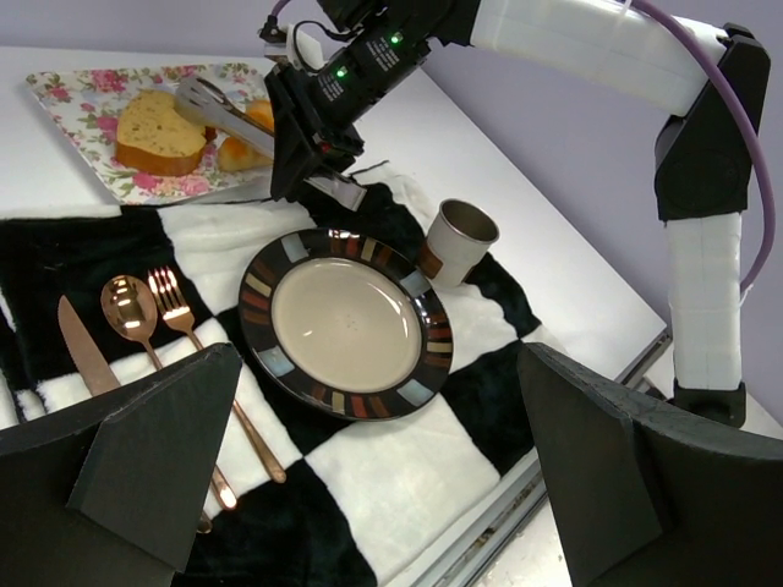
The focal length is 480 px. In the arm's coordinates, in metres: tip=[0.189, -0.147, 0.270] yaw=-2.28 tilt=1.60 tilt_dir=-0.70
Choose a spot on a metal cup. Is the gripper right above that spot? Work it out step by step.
Metal cup: at (463, 232)
Spot straight below the gripper: (233, 545)
Error right in the picture ≈ 0.188 m
Error up in the picture ≈ 0.350 m
Picture right, in the arm's axes = (cos(yaw), sin(yaw)) = (cos(-2.28), sin(-2.28)) = (-0.651, -0.759)
Picture up, in the arm's axes = (-sin(yaw), cos(yaw)) = (0.759, -0.651)
Move = error right × picture right + error up × picture up = 0.188 × (-0.651, -0.759) + 0.350 × (0.759, -0.651) = (0.143, -0.371) m
Goal = tip + move = (0.189, -0.147) + (0.143, -0.371) = (0.332, -0.518) m
Distance to move = √(0.143² + (-0.371)²) = 0.398 m
Lined up (within 0.02 m)? 0.398 ≥ 0.02, so no
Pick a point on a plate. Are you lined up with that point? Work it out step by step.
Plate: at (346, 323)
Spot straight below the gripper: (233, 545)
Error right in the picture ≈ 0.068 m
Error up in the picture ≈ 0.211 m
Picture right, in the arm's axes = (cos(yaw), sin(yaw)) = (cos(-2.28), sin(-2.28)) = (-0.651, -0.759)
Picture up, in the arm's axes = (-sin(yaw), cos(yaw)) = (0.759, -0.651)
Move = error right × picture right + error up × picture up = 0.068 × (-0.651, -0.759) + 0.211 × (0.759, -0.651) = (0.116, -0.189) m
Goal = tip + move = (0.189, -0.147) + (0.116, -0.189) = (0.305, -0.336) m
Distance to move = √(0.116² + (-0.189)²) = 0.222 m
Lined up (within 0.02 m)? 0.222 ≥ 0.02, so no
